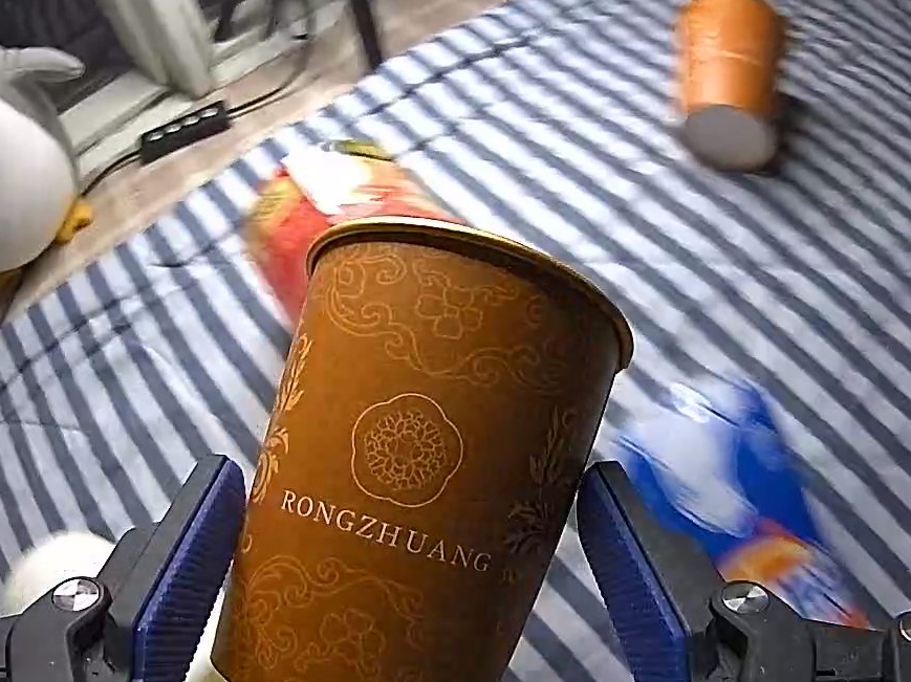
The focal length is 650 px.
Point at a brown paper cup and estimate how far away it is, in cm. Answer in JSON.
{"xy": [451, 364], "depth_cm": 10.1}
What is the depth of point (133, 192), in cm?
40.8
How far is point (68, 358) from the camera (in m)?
0.325
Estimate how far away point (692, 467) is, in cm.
19.5
